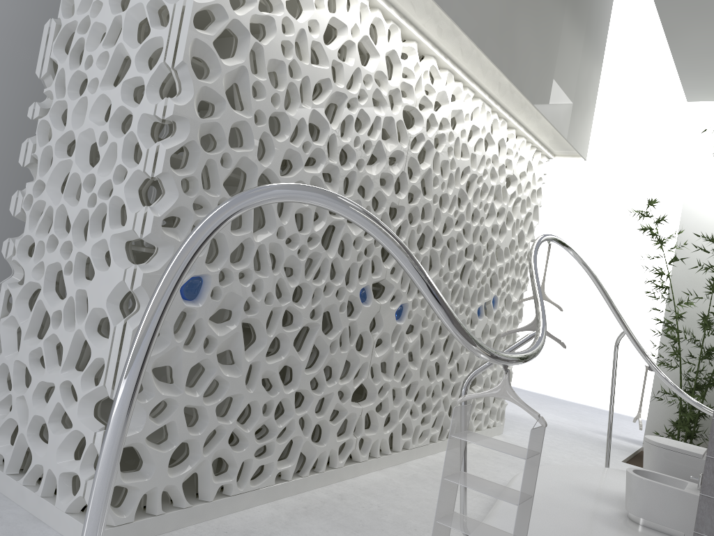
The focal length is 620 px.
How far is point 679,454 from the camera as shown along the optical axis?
4423mm

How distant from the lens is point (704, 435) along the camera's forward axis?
724 centimetres

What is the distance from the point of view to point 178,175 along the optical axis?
2828mm

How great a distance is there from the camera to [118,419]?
1.73 meters

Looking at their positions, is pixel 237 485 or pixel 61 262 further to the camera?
pixel 237 485

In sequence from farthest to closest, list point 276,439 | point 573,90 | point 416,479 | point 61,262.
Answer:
point 573,90, point 416,479, point 276,439, point 61,262

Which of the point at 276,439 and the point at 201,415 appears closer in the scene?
the point at 201,415

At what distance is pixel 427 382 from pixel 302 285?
193cm

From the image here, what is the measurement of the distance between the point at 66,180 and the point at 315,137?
1.41 m

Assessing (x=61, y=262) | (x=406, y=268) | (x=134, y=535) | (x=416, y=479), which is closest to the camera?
(x=406, y=268)

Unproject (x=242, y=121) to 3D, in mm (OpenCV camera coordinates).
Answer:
(-573, -737, 3107)

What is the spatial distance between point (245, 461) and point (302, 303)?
96 centimetres

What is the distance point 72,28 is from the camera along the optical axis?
3360 millimetres

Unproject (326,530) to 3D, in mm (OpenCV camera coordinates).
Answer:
(-168, 1452, 3429)

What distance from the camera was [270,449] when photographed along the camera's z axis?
3659 millimetres

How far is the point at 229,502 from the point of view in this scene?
339cm

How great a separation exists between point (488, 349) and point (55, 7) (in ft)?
13.3

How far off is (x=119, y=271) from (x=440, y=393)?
335 centimetres

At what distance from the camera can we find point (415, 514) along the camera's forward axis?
3.92 metres

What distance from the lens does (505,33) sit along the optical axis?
458cm

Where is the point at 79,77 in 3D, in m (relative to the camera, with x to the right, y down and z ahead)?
(-1.46, -1.00, 3.26)

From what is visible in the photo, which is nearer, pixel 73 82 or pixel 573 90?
pixel 73 82

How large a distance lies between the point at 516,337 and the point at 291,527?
13.4 feet
